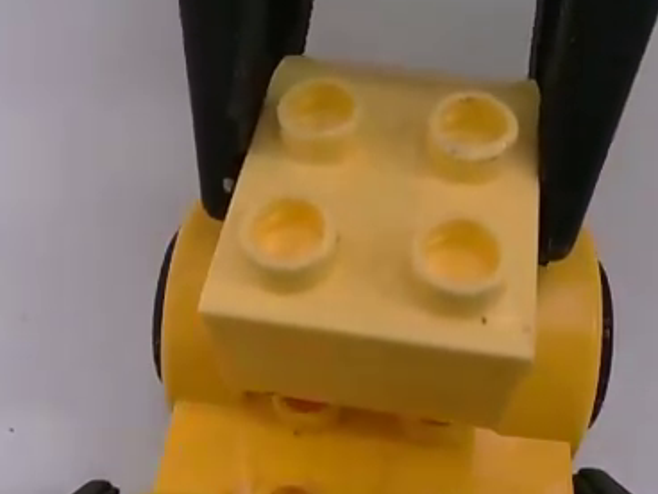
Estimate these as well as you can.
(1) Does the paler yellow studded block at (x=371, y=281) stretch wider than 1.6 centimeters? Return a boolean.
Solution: true
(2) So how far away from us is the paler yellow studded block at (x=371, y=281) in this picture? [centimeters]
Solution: Close to 7.1 centimeters.
